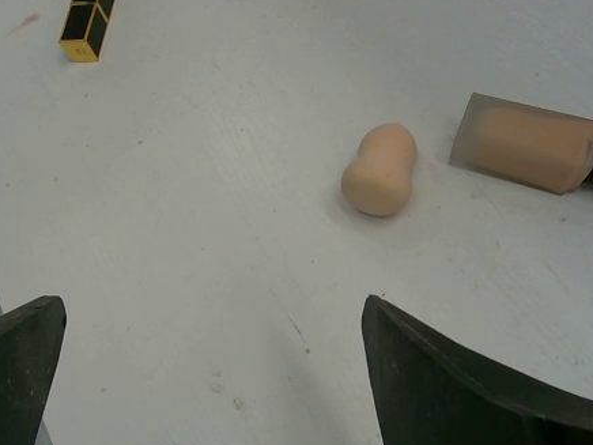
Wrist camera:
(1) If the image were wrongly displayed as its mirror image, which way would one look from the tan black-capped bottle at 527,143 to find the peanut-shaped sponge, left or right?
Solution: right
(2) If this image were split down the middle into two tiles, which tile would hold the tan black-capped bottle at 527,143, left or right?
Solution: right
